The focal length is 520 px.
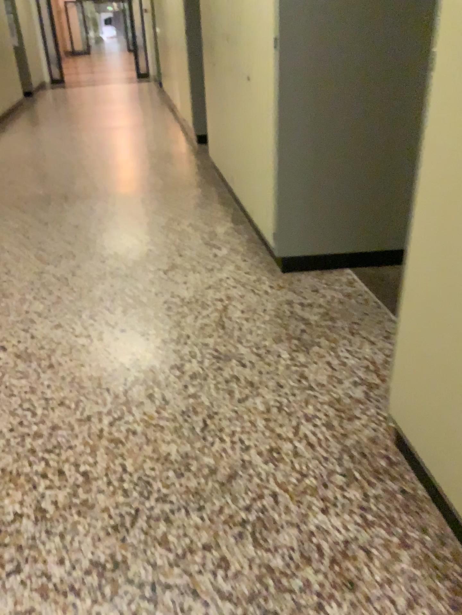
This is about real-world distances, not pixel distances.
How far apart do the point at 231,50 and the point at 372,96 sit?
1277 millimetres

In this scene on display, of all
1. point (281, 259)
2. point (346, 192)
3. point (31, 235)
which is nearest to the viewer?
point (346, 192)

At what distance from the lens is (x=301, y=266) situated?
113 inches

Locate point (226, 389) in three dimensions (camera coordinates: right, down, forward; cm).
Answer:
(-1, 34, 201)

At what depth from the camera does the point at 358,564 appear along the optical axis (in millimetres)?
1344

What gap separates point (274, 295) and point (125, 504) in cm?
139

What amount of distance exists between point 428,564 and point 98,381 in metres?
1.35

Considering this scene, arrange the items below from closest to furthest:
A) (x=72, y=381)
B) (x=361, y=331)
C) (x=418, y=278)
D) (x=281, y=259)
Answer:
(x=418, y=278), (x=72, y=381), (x=361, y=331), (x=281, y=259)

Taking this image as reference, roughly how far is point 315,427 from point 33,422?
103 cm

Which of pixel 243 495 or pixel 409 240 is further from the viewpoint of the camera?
pixel 243 495

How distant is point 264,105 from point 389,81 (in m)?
0.60

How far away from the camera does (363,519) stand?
4.80 ft

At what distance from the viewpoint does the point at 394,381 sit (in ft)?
5.10

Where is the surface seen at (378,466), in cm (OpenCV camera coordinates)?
(47, 52, 163)

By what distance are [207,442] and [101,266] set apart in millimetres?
1660

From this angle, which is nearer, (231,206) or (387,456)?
(387,456)

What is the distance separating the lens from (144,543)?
144 cm

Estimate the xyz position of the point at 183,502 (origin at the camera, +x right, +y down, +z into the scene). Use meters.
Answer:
(-0.14, 0.61, 1.55)

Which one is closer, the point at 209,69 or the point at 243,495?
the point at 243,495

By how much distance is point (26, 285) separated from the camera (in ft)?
9.61

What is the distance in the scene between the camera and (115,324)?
2.50 metres

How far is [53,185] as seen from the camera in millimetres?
4723

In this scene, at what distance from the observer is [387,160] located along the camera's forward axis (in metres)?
2.60
